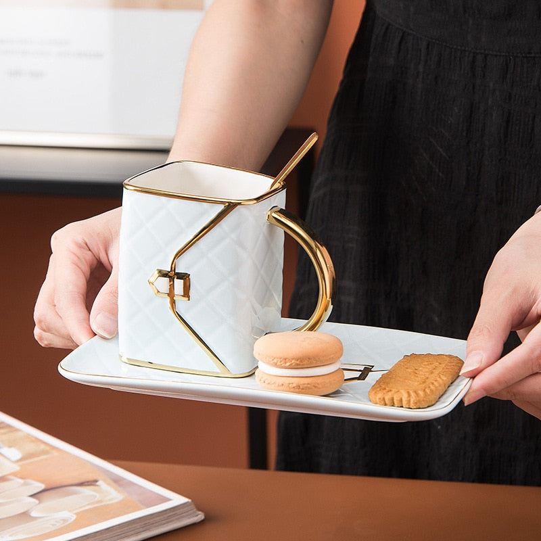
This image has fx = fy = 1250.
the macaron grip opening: 44 millimetres.
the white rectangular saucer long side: 212 millimetres.
